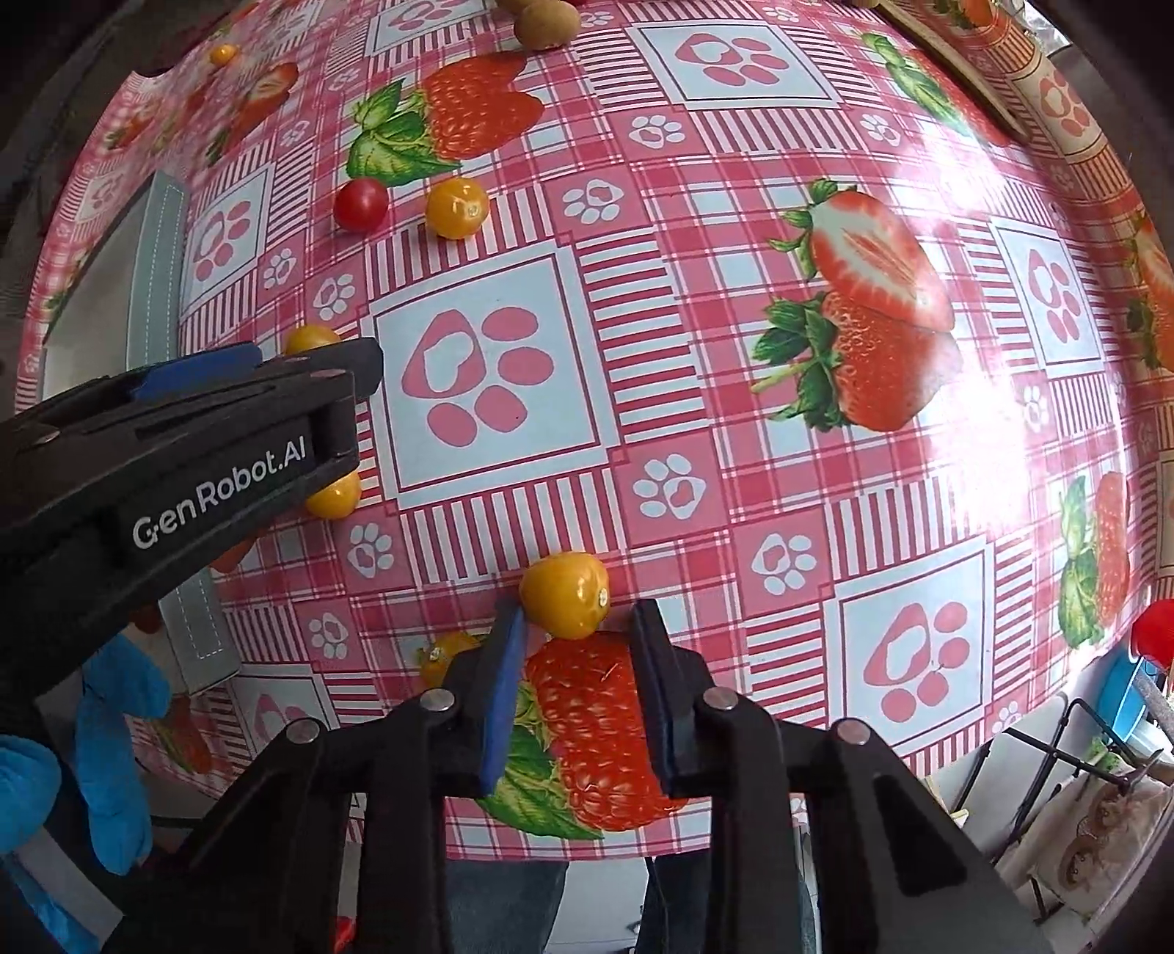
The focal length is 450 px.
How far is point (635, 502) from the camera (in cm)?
12.7
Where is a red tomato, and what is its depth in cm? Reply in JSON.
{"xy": [360, 203], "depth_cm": 11.9}
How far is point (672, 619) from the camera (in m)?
0.127
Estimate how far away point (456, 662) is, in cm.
9.6
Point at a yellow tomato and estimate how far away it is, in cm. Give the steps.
Location: (564, 594)
Opposite edges: (519, 595), (609, 595)
Span in the image = 609 - 519 = 90 px
Physical span ≈ 2.3 cm
Depth = focal length · physical span / span in the image = 450 · 2.3 / 90 = 11.5 cm
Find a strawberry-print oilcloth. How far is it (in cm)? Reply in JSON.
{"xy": [772, 336], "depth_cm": 11.9}
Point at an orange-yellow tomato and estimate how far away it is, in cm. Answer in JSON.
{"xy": [336, 501], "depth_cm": 12.7}
